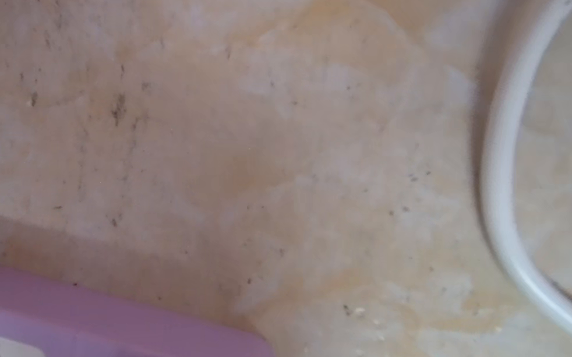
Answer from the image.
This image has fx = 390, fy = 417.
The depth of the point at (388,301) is 13 cm.
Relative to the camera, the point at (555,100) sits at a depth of 13 cm.
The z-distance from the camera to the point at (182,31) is 13 cm.
